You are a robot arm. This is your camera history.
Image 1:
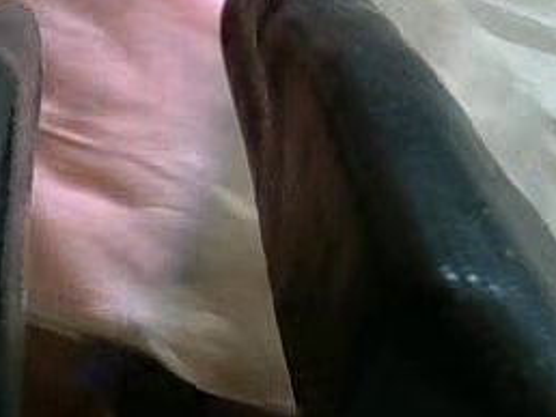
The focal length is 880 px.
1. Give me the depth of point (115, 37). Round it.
~26 cm
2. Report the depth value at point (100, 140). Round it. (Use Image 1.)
~26 cm
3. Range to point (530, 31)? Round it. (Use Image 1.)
~30 cm
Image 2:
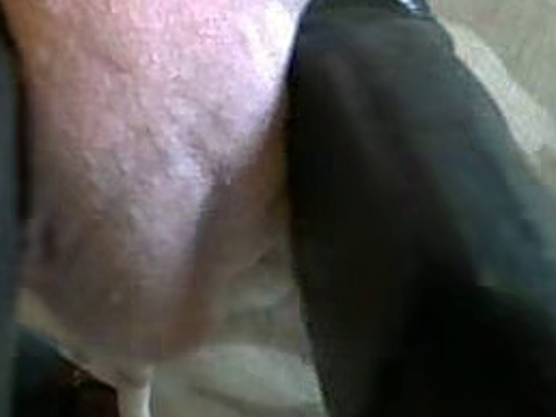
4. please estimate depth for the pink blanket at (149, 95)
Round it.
~7 cm
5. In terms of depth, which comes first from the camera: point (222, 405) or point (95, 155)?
point (95, 155)
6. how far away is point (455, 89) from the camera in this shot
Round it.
~7 cm
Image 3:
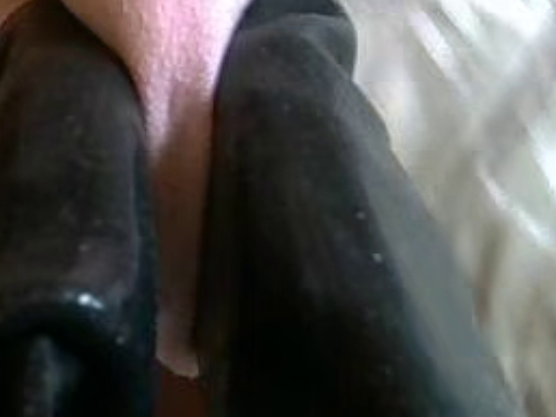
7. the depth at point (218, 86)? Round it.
~7 cm
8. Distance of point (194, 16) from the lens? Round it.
~7 cm
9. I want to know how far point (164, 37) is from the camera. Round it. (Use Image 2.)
~7 cm
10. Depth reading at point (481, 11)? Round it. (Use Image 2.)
~10 cm
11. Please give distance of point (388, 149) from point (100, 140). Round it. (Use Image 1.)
~21 cm
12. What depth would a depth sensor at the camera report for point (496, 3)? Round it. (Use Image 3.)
~28 cm
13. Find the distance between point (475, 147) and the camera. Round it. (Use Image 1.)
~7 cm
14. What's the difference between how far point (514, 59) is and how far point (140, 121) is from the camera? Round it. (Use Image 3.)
~22 cm
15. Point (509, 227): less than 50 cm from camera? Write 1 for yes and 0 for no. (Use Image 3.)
1
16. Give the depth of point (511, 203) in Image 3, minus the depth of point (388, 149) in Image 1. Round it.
23 cm
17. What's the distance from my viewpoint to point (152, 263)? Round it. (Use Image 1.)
~28 cm
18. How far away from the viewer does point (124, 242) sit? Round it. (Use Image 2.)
~8 cm
